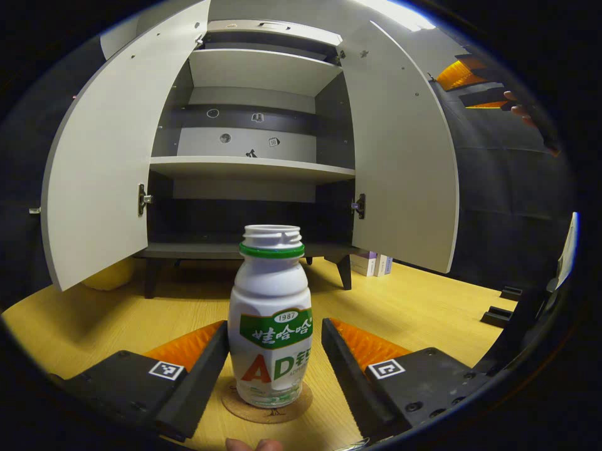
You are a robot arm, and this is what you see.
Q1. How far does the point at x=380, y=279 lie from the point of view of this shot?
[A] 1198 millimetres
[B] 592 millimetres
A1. [B] 592 millimetres

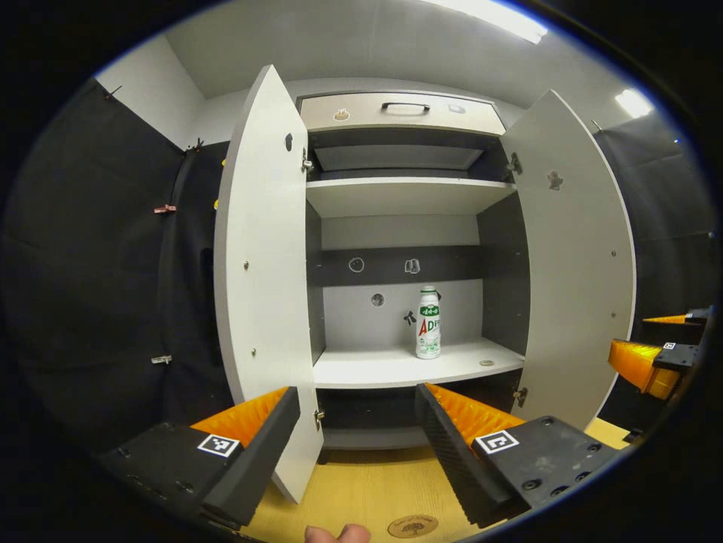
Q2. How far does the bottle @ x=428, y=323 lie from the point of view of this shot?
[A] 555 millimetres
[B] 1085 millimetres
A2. [A] 555 millimetres

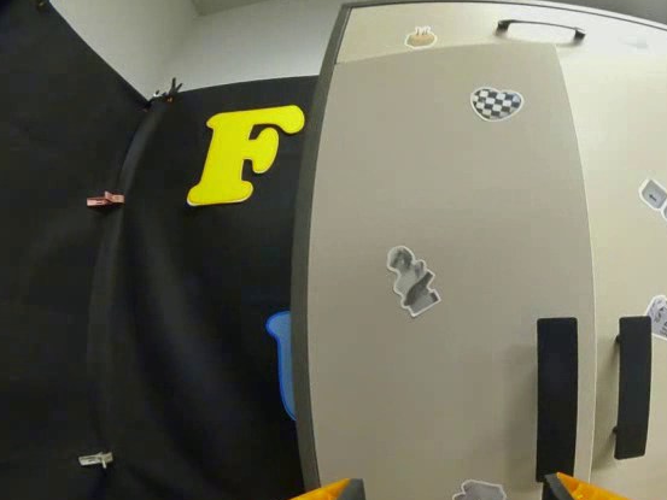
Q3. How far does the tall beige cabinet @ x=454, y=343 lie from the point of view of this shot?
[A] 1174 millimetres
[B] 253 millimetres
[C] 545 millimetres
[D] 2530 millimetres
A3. [B] 253 millimetres

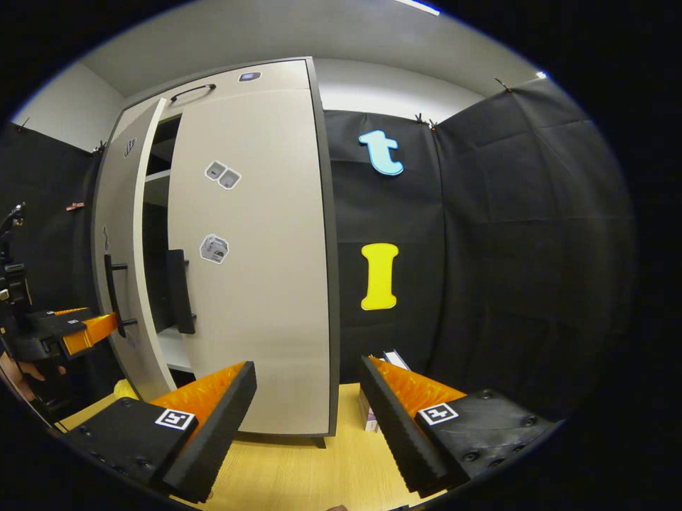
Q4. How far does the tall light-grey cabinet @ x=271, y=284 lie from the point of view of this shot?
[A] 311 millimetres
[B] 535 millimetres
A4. [A] 311 millimetres

